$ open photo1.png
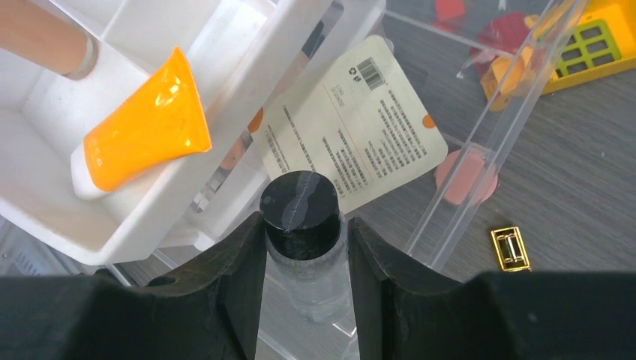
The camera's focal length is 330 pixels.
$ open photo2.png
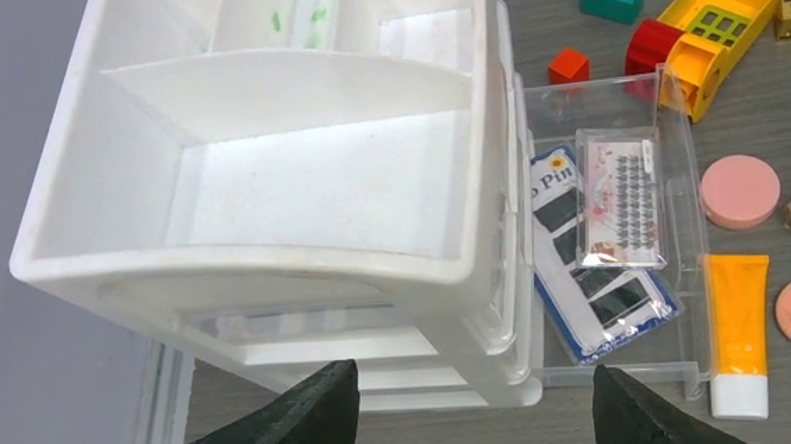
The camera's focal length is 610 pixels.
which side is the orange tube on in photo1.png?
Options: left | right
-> left
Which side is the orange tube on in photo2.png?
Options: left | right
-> right
